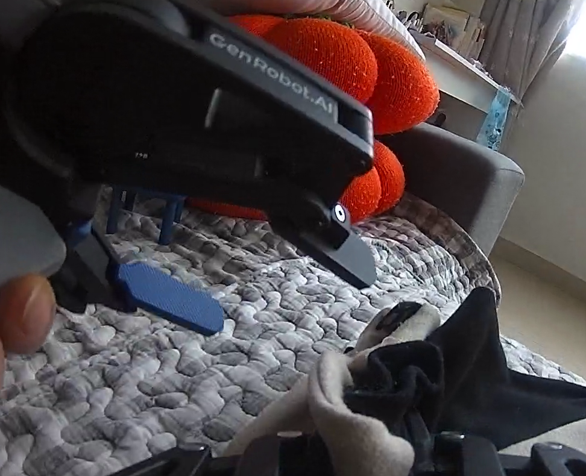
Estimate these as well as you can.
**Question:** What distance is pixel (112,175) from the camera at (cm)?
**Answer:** It's roughly 10.9 centimeters from the lens.

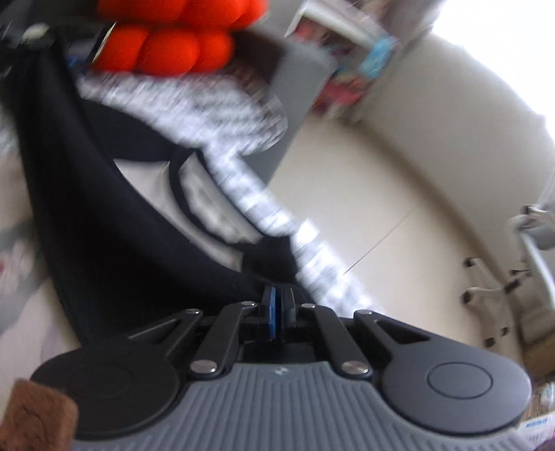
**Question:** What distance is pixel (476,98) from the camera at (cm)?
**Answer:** It's roughly 116.1 centimeters from the lens.

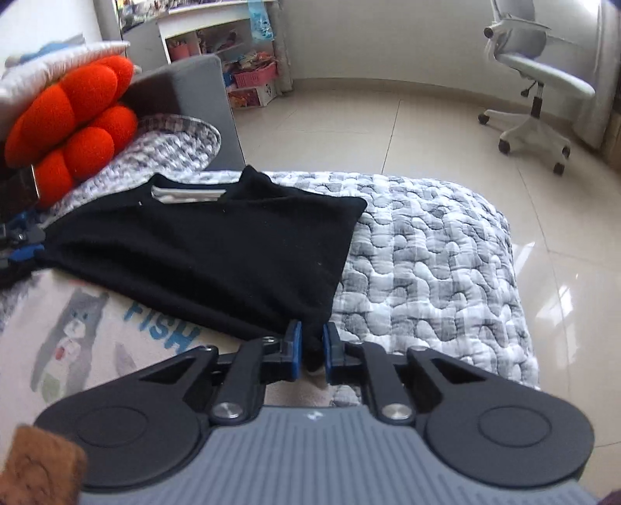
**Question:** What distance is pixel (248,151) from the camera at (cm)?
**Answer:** It's roughly 128.0 centimeters from the lens.

